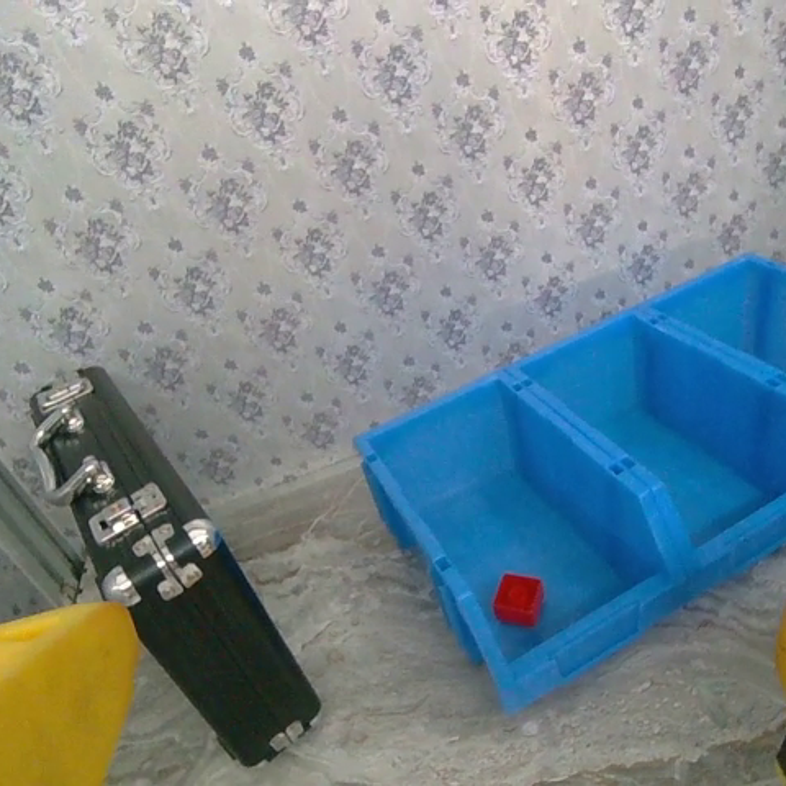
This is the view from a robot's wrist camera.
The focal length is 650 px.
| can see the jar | No |
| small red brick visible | Yes |
